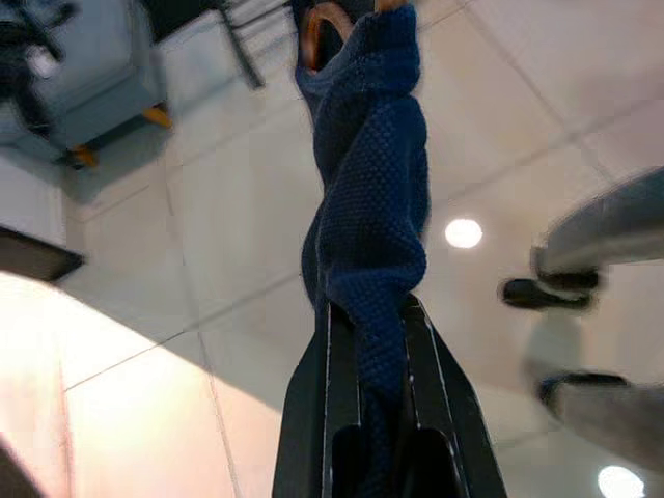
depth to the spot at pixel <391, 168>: 3 inches
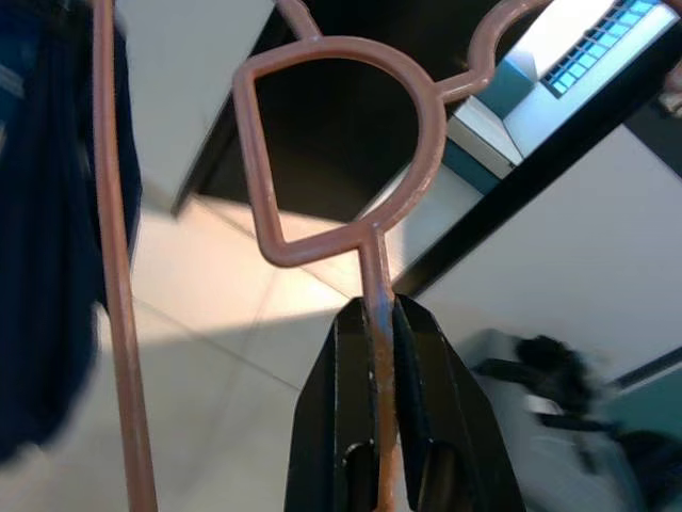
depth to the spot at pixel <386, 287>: 4 inches
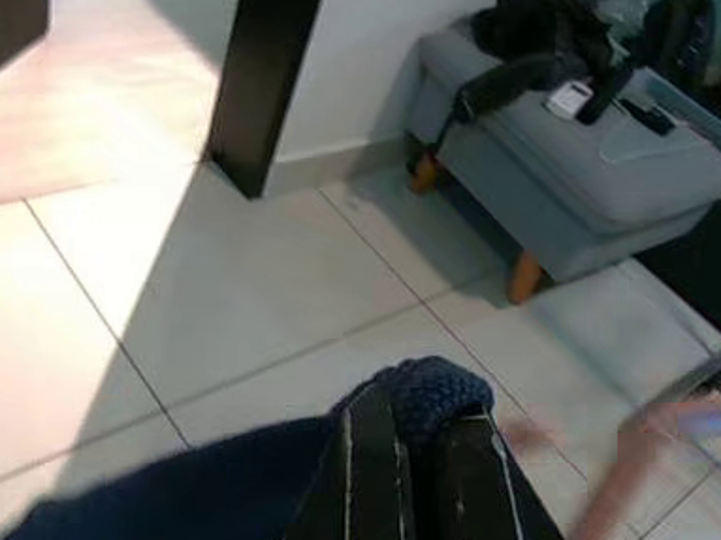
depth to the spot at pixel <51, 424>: 38 inches
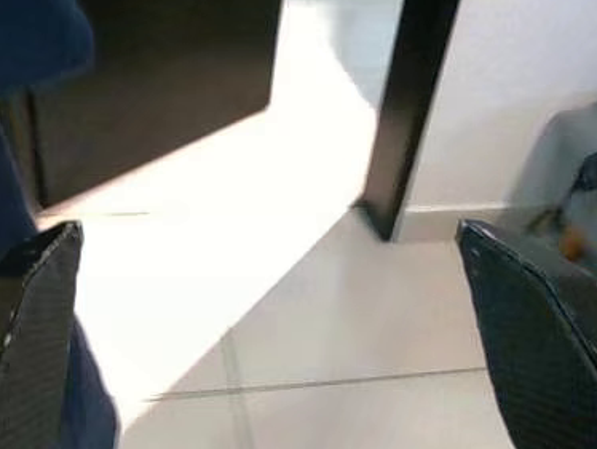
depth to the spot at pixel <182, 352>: 43 inches
